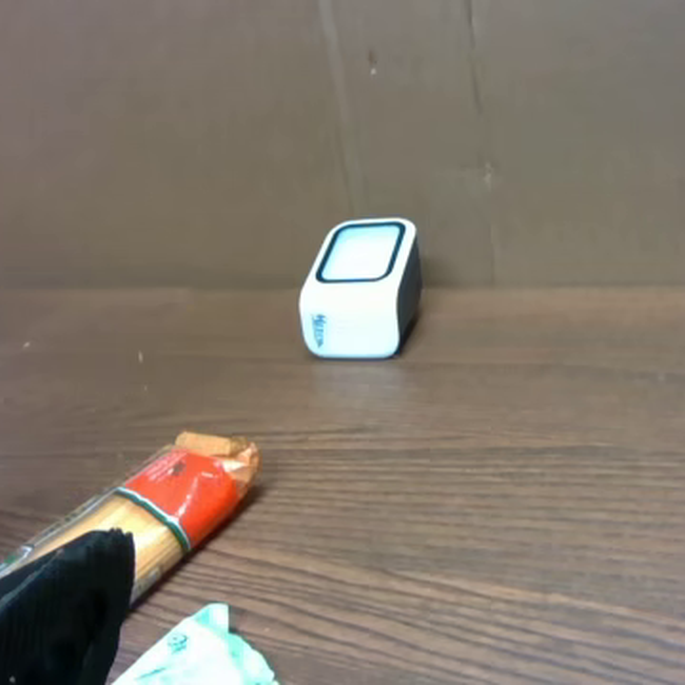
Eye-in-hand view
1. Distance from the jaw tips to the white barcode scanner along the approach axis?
41.6 cm
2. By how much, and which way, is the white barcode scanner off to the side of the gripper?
left: 5.7 cm
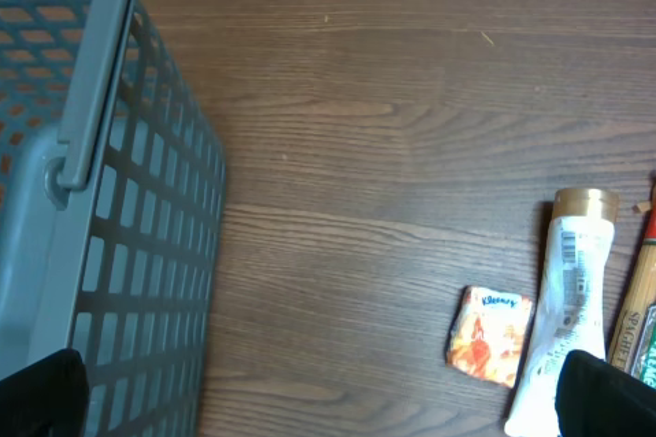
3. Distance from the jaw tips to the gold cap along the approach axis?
26.3 cm
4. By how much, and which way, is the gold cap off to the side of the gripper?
right: 21.8 cm
